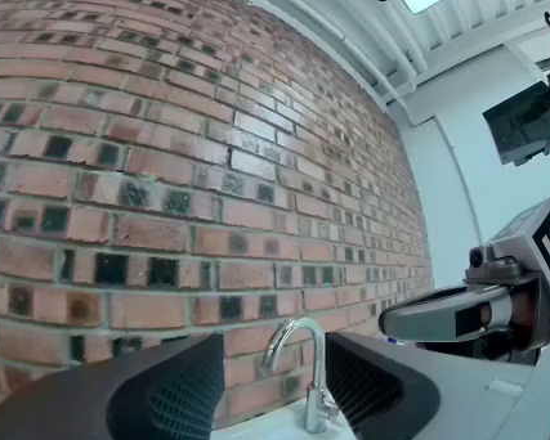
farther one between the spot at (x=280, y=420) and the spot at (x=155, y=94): The spot at (x=155, y=94)
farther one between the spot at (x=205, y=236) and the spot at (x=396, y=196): The spot at (x=396, y=196)
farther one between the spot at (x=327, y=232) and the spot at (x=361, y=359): The spot at (x=327, y=232)
